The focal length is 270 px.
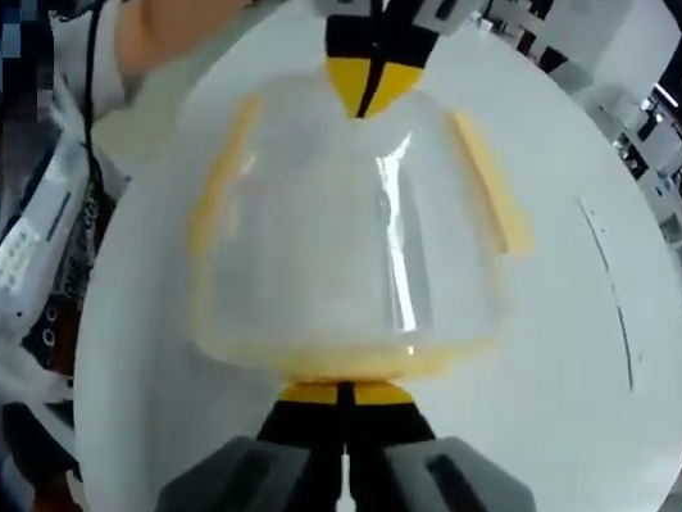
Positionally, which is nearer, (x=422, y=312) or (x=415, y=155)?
(x=422, y=312)

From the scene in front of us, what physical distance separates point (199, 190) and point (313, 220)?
103 millimetres

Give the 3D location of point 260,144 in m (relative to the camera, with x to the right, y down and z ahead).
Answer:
(-0.076, -0.106, 0.233)

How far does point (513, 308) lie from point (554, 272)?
0.269 ft

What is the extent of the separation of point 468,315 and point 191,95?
1.316 feet

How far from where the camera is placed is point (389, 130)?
0.871ft

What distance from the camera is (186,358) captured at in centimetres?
14.0

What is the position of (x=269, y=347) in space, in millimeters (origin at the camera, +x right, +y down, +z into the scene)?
(-43, 55, 152)

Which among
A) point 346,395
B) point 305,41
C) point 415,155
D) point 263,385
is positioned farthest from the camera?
point 305,41

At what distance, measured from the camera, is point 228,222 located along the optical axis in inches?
7.44

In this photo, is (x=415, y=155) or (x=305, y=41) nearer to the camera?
(x=415, y=155)

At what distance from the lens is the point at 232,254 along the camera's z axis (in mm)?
177

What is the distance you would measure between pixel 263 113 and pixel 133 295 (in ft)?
0.730

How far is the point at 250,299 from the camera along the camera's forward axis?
16.5 cm

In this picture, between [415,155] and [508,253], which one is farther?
[415,155]

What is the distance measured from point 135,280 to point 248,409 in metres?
0.124

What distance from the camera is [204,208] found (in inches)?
7.57

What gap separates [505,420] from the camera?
0.462 feet

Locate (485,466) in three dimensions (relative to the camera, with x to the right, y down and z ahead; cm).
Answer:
(3.5, 5.1, 4.3)

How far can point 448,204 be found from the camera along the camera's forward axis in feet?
0.737

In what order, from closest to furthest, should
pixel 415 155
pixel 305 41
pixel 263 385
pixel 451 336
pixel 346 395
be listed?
1. pixel 346 395
2. pixel 263 385
3. pixel 451 336
4. pixel 415 155
5. pixel 305 41

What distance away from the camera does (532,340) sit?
17.2 centimetres

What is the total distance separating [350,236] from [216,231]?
0.328ft
